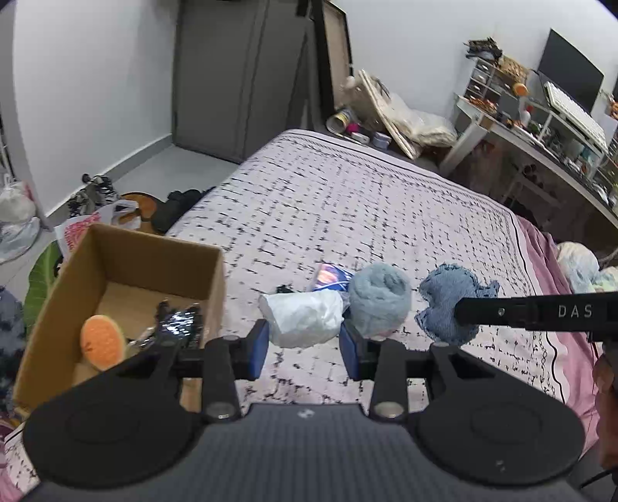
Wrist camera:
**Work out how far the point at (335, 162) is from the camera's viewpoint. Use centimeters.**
Maybe 64.8cm.

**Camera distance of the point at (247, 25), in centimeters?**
Somewhere near 99.2cm.

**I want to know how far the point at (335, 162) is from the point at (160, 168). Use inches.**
They're about 43.8in apart.

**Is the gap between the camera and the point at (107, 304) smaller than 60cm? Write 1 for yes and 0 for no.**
1

